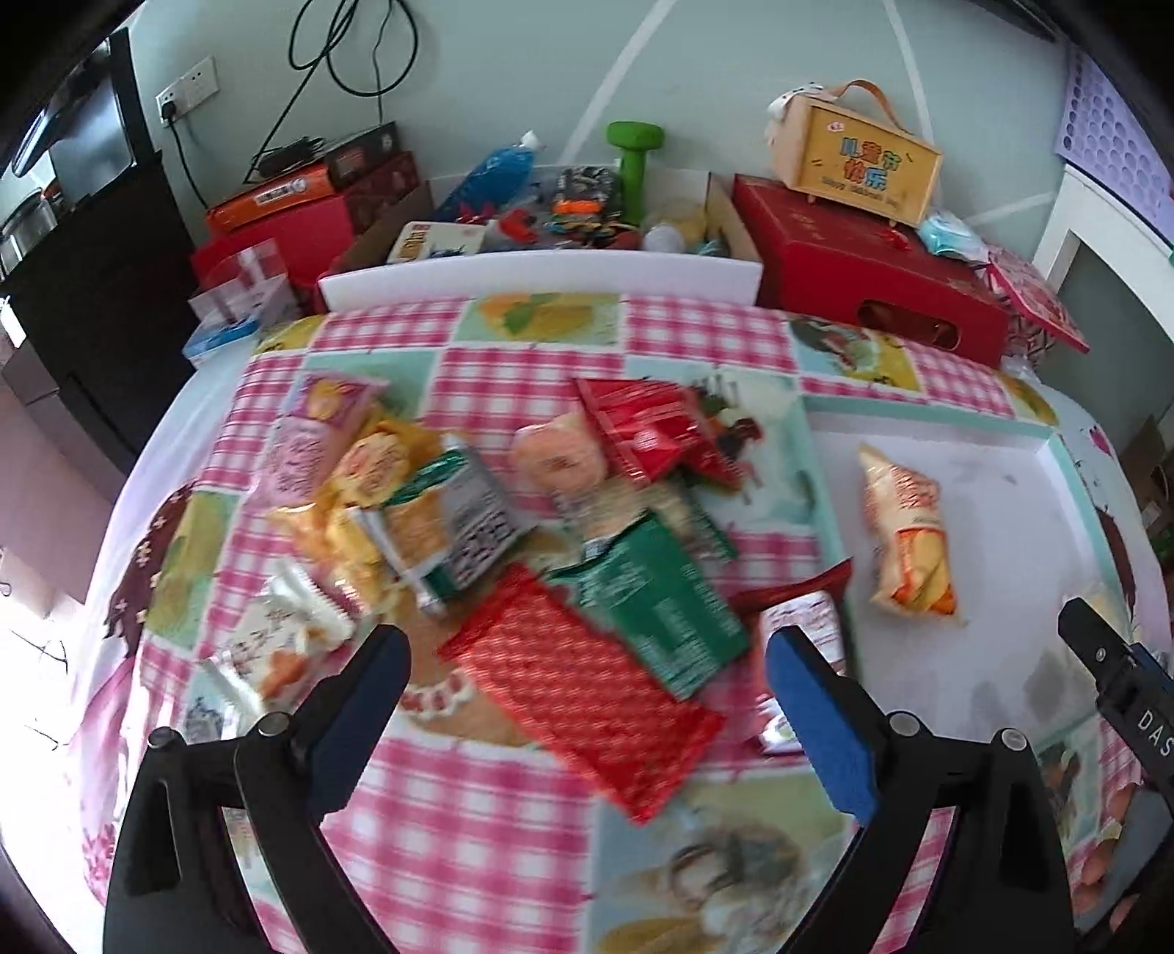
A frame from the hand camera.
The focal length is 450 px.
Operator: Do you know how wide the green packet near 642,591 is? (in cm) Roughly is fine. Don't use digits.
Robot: four centimetres
